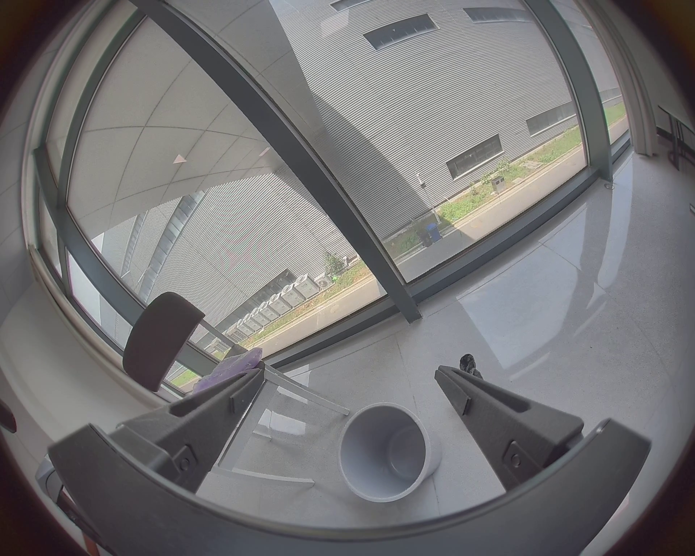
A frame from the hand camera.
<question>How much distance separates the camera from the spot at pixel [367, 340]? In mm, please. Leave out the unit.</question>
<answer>870</answer>
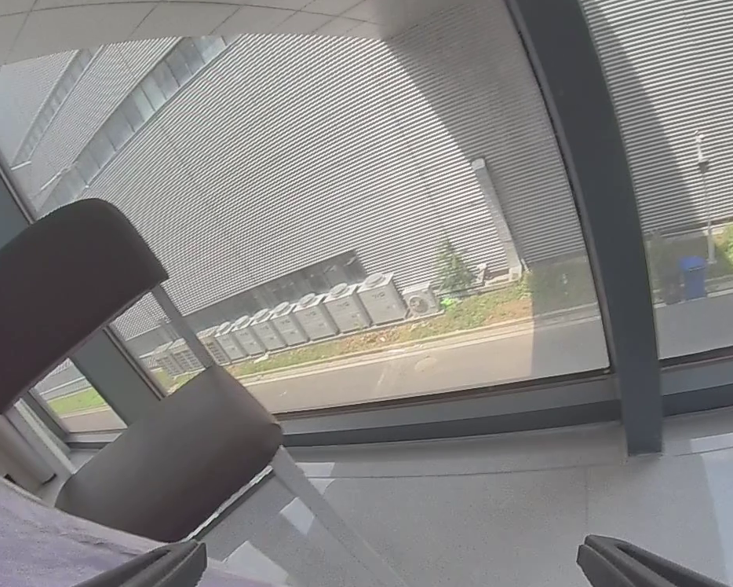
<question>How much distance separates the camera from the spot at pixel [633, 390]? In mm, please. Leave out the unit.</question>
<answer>538</answer>
